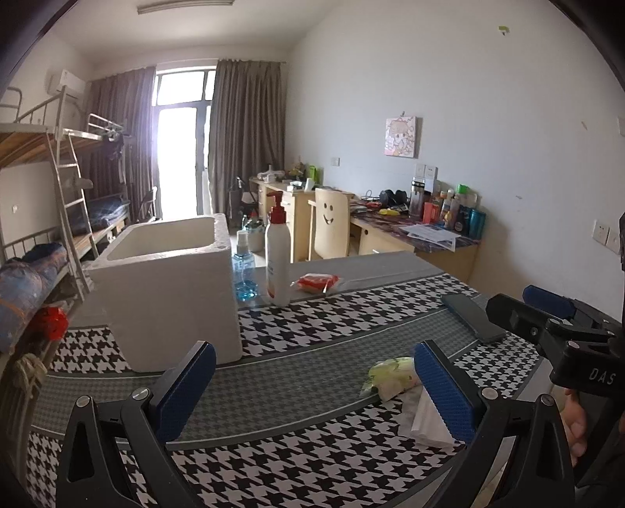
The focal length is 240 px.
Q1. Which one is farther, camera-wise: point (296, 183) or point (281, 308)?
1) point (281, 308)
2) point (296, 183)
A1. 2

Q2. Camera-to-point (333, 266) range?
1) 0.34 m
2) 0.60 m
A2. 2

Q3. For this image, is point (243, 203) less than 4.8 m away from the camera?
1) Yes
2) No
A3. 1

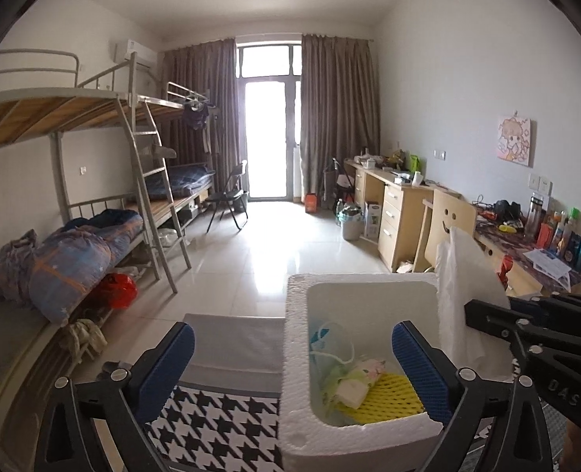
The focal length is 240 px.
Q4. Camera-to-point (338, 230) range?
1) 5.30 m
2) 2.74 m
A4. 2

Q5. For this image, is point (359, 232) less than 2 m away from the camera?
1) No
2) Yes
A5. 1

